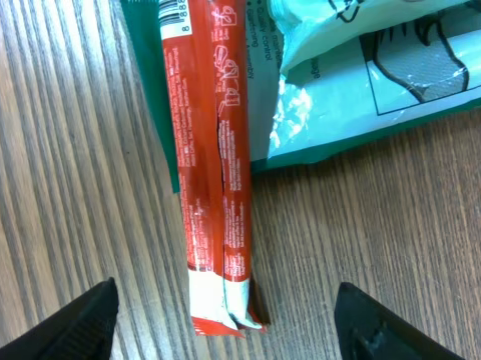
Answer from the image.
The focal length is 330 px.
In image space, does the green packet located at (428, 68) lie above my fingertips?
Yes.
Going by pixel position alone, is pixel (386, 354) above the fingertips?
No.
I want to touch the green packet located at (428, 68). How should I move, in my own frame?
It needs 5.7 cm to the right, 6.2 cm up and 2.5 cm forward.
